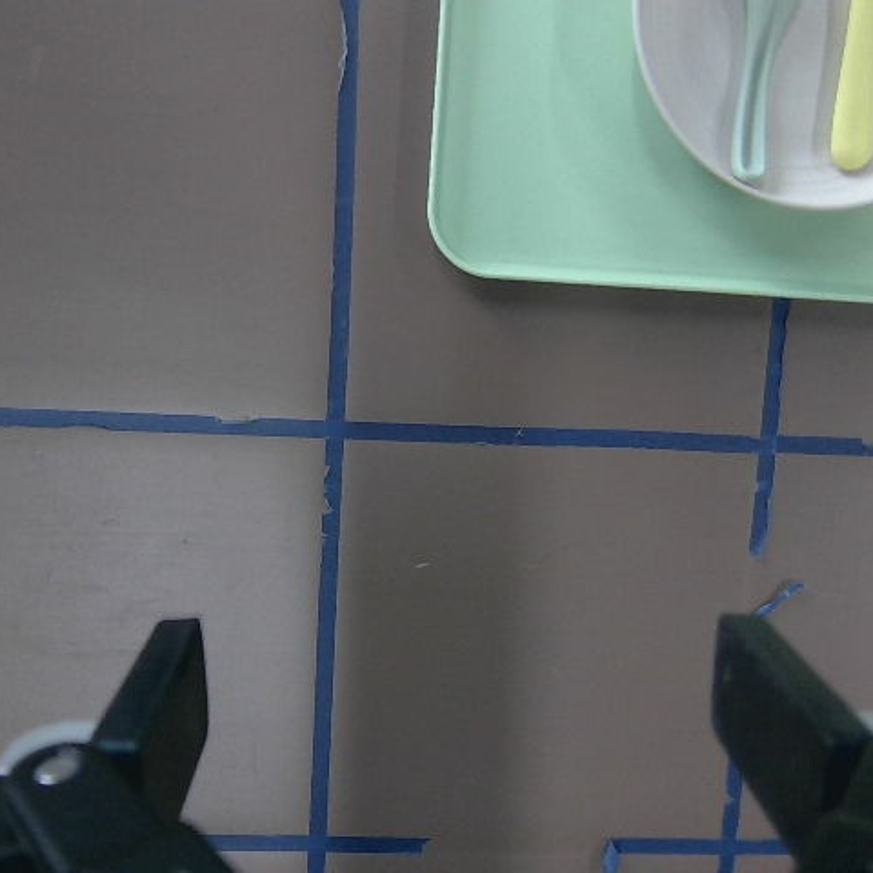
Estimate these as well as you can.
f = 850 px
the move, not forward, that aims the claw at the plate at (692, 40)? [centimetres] right 13.6; up 18.1
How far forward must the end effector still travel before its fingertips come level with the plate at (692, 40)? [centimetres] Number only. 33.3
